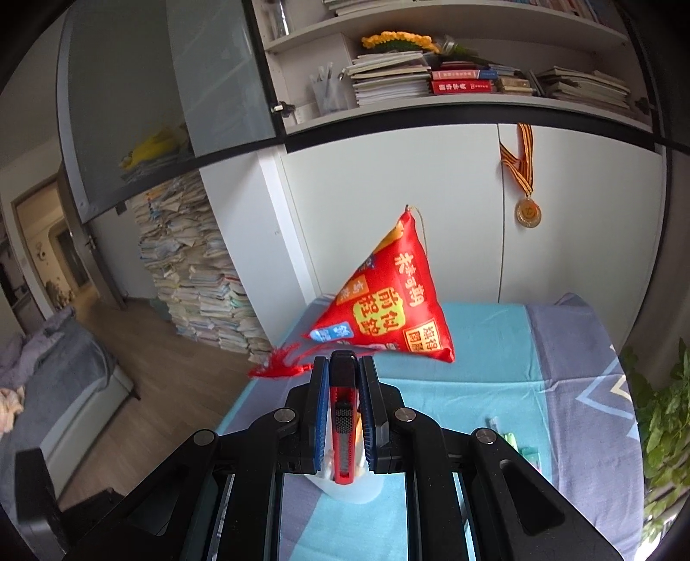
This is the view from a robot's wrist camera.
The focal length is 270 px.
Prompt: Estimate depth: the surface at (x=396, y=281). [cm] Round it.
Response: 32

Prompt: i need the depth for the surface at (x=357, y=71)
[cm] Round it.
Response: 46

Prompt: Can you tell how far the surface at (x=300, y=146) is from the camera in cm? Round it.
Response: 59

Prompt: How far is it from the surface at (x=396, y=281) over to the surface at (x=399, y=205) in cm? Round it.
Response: 33

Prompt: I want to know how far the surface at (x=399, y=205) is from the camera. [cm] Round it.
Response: 58

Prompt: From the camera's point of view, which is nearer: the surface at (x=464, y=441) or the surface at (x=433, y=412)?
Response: surface at (x=464, y=441)

